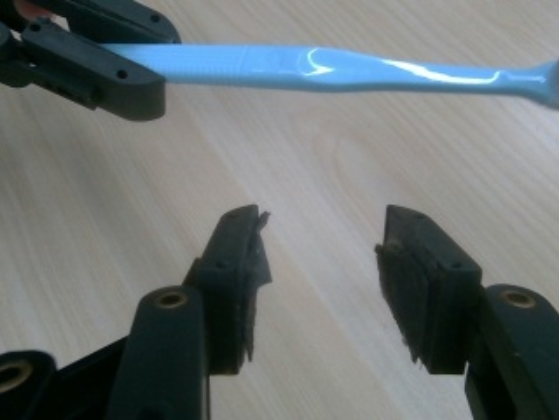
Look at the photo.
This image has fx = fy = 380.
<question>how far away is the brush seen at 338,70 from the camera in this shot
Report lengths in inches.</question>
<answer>Roughly 4.3 inches.</answer>
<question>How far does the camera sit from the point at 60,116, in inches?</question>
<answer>Roughly 9.4 inches.</answer>
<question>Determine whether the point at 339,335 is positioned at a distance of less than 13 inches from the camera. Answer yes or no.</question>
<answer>Yes.</answer>
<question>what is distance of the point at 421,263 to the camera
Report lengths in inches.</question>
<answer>Roughly 3.0 inches.</answer>
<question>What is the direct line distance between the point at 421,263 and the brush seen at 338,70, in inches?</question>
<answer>Roughly 2.4 inches.</answer>
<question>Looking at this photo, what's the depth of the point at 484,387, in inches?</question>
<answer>Roughly 2.6 inches.</answer>
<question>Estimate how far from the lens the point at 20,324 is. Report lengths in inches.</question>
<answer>Roughly 7.6 inches.</answer>
